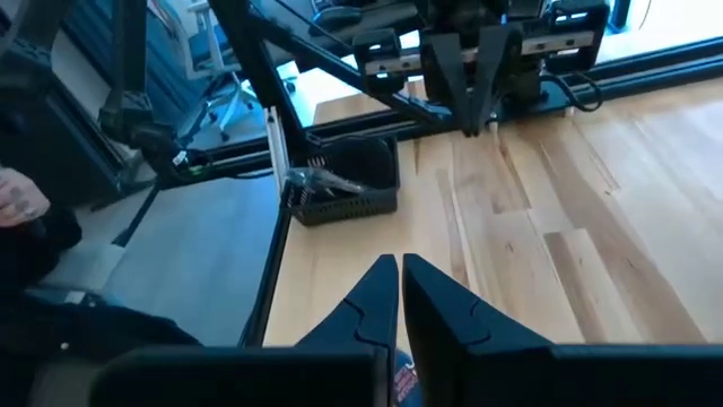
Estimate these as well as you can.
what is the distance from camera to the point at x=212, y=92 minus the distance to the point at x=493, y=131
(Unit: metres) Roughly is fine.
2.54 metres.

Check which of the point at x=259, y=381 and the point at x=240, y=31 is farther from the camera.
The point at x=240, y=31.

dist the point at x=493, y=131 to the point at x=259, y=381 in metres? Roughly is fine.
0.56 metres.

For the point at x=588, y=193 and the point at x=216, y=94, which is farther from the camera?
The point at x=216, y=94.

The point at x=677, y=179 closer than 0.3 metres to the lens? Return a boolean.
False

What distance is there between the point at x=588, y=193 and the point at x=212, y=92 in metres? Roughly is fine.
3.22 metres.

